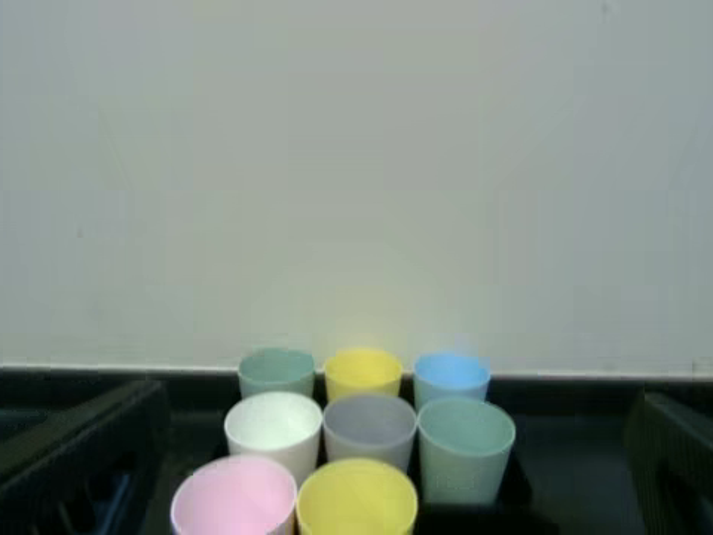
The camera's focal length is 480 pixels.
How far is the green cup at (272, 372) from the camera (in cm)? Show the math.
Physical size: about 7.2 cm
Opposite edges: (238, 373), (314, 371)
Size in the image = sqrt((314 - 238)^2 + (373 - 371)^2) = 76 px
Depth = focal length * physical size / size in the image = 480 * 7.2 / 76 = 45.5 cm
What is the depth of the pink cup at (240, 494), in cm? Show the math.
Physical size: about 7.4 cm
Opposite edges: (176, 494), (296, 494)
Size in the image = 296 - 176 = 120 px
Depth = focal length * physical size / size in the image = 480 * 7.4 / 120 = 29.6 cm
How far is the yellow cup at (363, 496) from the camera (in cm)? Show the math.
Physical size: about 7.5 cm
Opposite edges: (299, 496), (416, 496)
Size in the image = 416 - 299 = 117 px
Depth = focal length * physical size / size in the image = 480 * 7.5 / 117 = 30.8 cm
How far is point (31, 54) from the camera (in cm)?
43.1
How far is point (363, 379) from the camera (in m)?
0.486
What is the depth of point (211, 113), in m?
0.449
